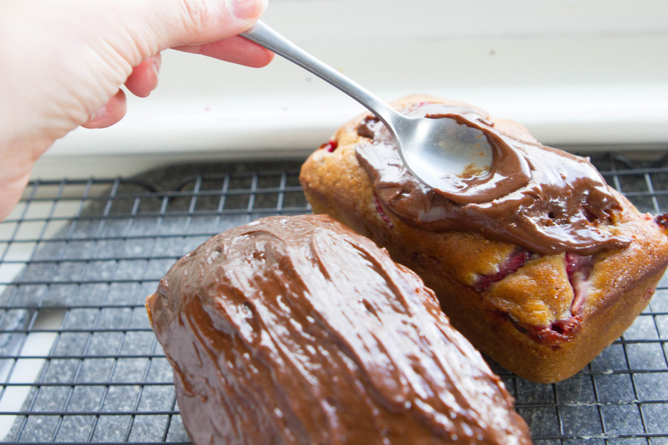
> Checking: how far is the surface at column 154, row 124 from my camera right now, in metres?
around 0.408 m
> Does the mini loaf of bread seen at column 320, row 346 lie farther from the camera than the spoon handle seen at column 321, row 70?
nope
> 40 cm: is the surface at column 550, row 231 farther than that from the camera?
nope
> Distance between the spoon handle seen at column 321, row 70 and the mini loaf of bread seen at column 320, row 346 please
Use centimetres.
around 10.9 cm
